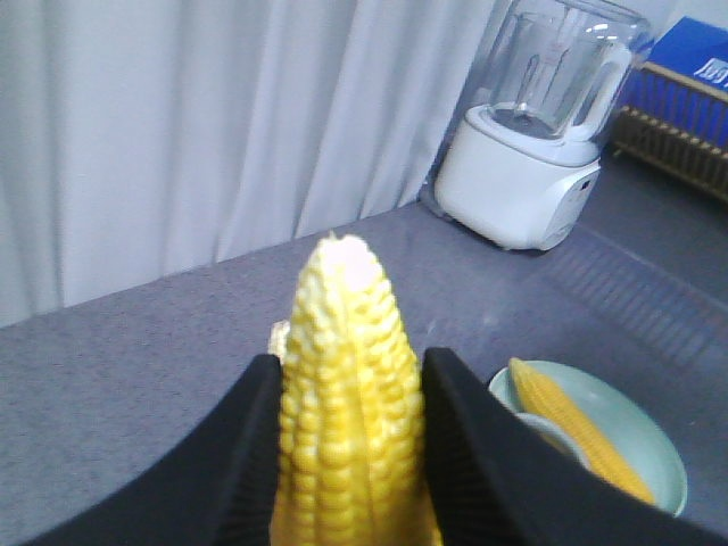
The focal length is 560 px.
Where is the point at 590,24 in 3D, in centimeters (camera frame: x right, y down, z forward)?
(31.6, -29.9, 74.7)

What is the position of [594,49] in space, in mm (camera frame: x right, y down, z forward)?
(339, -281, 790)

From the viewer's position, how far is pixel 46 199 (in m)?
0.506

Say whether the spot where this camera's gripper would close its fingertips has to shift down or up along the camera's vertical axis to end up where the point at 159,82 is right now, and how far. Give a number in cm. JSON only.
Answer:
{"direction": "up", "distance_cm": 17.7}

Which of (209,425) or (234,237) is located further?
(234,237)

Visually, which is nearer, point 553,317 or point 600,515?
point 600,515

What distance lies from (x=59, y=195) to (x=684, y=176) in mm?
1292

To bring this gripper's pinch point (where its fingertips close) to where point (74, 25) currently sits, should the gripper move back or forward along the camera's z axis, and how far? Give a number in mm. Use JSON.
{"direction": "forward", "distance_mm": 311}

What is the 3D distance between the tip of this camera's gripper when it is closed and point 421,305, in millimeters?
613

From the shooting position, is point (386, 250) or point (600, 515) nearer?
point (600, 515)

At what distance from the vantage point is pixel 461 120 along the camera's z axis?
0.874m

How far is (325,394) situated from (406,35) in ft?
2.262

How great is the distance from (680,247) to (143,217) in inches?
38.05

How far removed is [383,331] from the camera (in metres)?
0.103

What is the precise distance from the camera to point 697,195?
1.316 metres

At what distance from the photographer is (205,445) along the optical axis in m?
0.080

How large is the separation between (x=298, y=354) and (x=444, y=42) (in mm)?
727

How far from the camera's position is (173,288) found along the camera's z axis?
0.638 metres

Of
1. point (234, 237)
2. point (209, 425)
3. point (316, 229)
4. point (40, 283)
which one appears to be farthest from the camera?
point (316, 229)

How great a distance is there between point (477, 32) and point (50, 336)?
653mm

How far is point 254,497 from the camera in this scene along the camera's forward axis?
6.8 cm

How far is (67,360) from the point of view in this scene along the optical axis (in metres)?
0.524

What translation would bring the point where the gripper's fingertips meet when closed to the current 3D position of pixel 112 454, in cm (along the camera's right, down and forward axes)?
(-19.4, 13.5, 33.9)

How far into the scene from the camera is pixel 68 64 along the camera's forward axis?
17.55 inches

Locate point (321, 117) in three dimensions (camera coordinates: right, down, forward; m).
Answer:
(-0.037, -0.160, 0.680)

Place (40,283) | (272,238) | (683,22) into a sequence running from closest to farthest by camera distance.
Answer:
(40,283), (272,238), (683,22)

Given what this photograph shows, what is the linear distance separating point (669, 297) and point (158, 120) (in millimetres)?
804
